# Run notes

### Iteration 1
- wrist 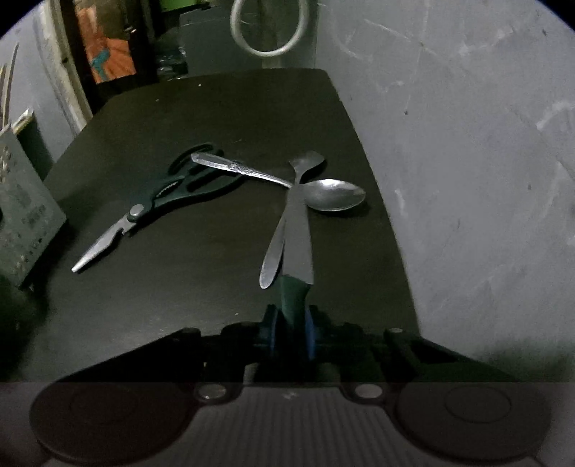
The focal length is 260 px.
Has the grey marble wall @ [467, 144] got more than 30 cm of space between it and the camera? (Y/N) N
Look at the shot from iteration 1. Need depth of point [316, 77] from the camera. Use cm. 42.2

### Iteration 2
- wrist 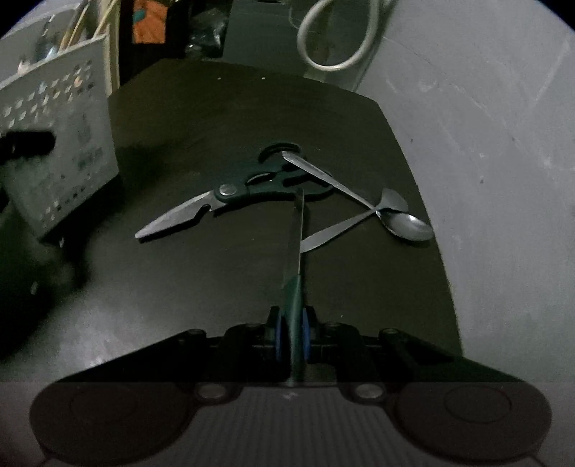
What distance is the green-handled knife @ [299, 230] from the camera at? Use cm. 22.0
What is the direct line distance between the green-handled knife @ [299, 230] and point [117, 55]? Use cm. 92.5
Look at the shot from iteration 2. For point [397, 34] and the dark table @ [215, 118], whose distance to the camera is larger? point [397, 34]
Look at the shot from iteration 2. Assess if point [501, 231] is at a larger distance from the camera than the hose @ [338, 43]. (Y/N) N

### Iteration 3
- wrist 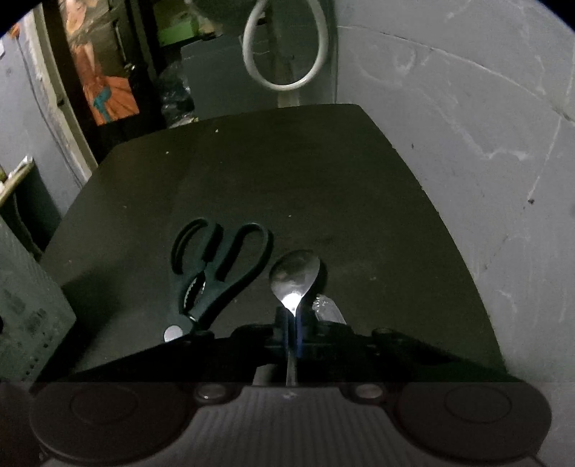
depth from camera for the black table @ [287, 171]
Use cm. 28.6
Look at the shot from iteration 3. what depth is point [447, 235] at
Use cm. 20.9
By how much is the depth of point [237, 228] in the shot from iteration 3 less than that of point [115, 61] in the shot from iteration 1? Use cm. 88.3

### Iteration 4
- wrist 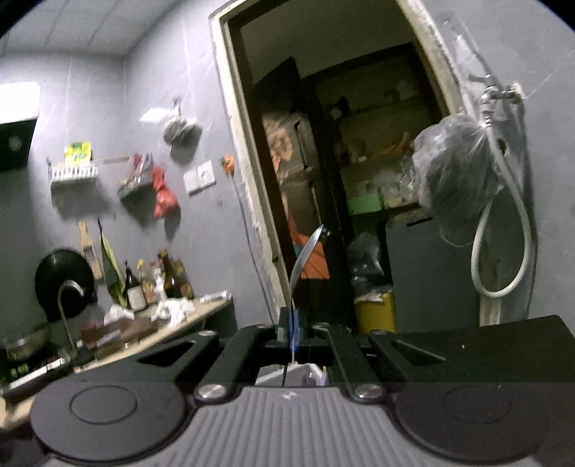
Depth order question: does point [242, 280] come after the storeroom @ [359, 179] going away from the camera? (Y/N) N
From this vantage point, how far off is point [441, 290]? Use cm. 101.9

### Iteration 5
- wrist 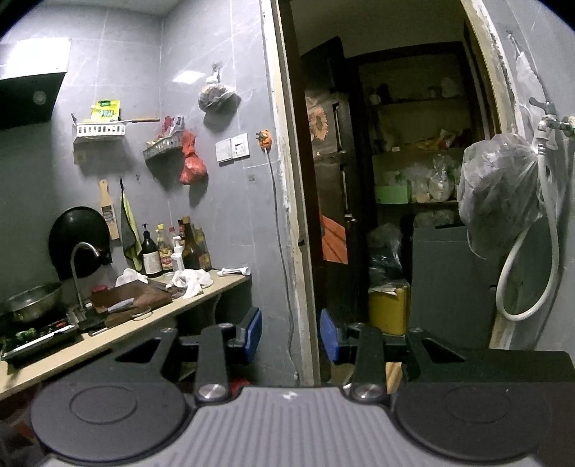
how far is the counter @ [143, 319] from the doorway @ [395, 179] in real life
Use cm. 189.3
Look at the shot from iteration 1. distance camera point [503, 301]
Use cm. 9.6
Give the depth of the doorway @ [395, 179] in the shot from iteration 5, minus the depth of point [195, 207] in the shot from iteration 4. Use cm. 82.5
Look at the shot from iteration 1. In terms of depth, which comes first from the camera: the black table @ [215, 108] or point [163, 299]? point [163, 299]
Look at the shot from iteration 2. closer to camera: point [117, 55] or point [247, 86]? point [247, 86]
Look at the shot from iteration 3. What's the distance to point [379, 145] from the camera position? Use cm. 31.1
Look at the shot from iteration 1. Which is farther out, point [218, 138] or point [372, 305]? point [218, 138]
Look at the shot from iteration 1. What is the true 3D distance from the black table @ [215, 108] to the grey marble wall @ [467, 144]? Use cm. 35.3
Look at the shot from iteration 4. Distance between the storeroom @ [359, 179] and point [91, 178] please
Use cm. 184.2
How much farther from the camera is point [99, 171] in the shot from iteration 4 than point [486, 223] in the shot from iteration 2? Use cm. 89.4
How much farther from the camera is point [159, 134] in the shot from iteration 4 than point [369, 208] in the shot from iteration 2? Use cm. 84.1
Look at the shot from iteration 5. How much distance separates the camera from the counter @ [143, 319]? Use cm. 74.9
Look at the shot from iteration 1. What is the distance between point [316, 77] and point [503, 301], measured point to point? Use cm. 47.7
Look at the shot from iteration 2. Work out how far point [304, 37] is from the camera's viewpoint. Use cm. 50.0
